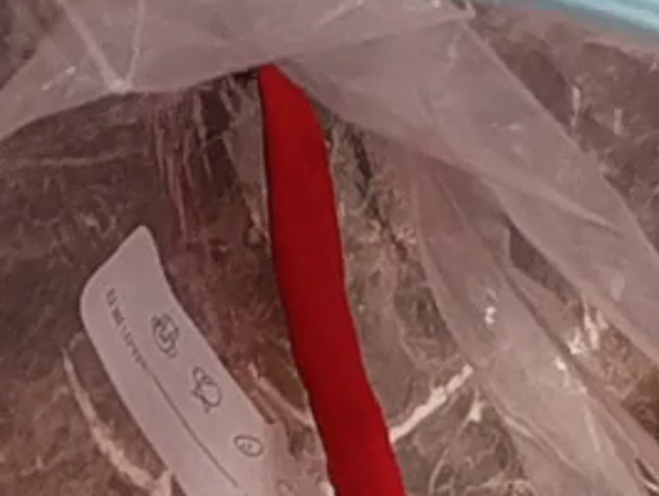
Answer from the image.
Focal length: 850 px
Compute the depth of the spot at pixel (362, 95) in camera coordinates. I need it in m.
Somewhere near 0.309 metres.
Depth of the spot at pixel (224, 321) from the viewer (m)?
0.261 metres from the camera.
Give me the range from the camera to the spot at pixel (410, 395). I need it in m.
0.293 metres.
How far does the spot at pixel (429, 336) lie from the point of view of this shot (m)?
Somewhere near 0.303 metres.
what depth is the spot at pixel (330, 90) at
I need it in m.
0.301 metres from the camera.
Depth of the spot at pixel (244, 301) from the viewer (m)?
I'd estimate 0.266 metres.
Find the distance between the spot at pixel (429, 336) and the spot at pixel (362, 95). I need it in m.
It comes to 0.091 metres.
